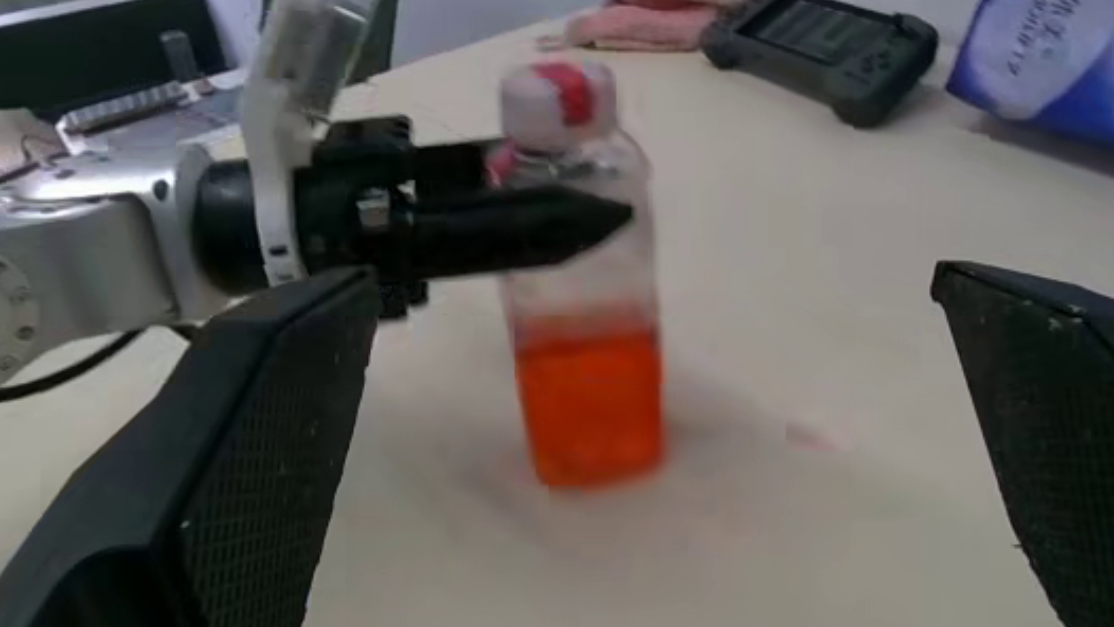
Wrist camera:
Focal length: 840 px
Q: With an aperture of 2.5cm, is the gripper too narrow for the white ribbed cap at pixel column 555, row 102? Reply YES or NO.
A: YES
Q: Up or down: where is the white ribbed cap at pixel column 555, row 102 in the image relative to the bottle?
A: up
